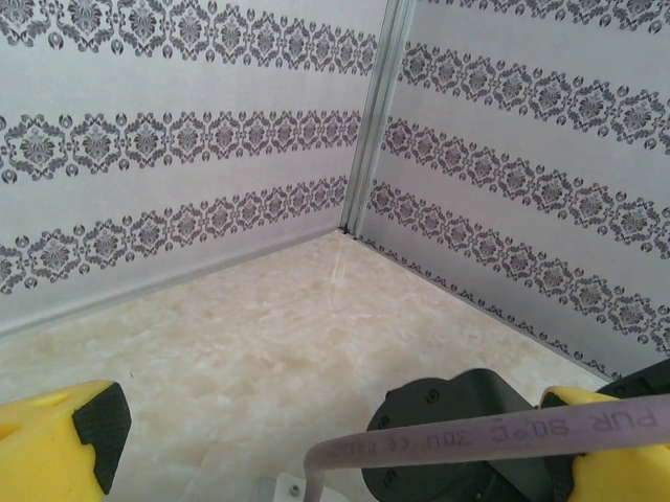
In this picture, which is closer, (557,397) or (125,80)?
(557,397)

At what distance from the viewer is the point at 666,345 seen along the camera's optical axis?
23.85 inches

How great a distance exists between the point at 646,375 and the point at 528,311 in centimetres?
57.9

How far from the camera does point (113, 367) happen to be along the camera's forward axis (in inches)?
17.89

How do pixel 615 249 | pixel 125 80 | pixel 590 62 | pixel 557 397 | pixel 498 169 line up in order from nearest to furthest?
pixel 557 397 < pixel 125 80 < pixel 590 62 < pixel 615 249 < pixel 498 169

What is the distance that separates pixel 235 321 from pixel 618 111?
24.01 inches

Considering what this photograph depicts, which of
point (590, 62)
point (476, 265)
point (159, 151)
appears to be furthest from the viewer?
point (476, 265)

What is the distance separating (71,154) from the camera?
0.462 metres

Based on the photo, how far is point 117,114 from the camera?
48.1cm

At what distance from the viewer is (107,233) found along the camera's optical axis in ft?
1.748

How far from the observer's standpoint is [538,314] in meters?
0.721

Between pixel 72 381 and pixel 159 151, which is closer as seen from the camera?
pixel 72 381

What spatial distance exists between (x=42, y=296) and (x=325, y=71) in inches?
21.21

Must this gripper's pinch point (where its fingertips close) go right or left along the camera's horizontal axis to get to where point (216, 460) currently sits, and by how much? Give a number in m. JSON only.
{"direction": "left", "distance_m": 0.106}

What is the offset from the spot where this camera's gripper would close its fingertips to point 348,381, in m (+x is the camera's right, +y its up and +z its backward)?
(0.024, -0.121, -0.409)

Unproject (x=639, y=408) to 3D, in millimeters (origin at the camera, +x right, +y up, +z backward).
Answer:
(57, -28, -75)

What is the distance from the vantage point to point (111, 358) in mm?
466

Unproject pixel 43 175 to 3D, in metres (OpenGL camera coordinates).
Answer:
(-0.314, 0.088, -0.449)

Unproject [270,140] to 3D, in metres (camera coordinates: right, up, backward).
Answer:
(-0.094, 0.187, -0.675)

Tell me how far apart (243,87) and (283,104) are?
84mm

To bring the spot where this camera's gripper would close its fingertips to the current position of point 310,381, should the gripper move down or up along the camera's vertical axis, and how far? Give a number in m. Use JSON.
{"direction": "down", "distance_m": 0.117}

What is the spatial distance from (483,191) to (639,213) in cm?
23.1

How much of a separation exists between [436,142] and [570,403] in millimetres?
741

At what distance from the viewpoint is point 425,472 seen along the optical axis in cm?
15.8

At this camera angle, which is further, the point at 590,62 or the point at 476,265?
the point at 476,265

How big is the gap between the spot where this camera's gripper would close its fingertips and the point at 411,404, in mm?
104

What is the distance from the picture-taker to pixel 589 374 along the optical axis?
0.597 m
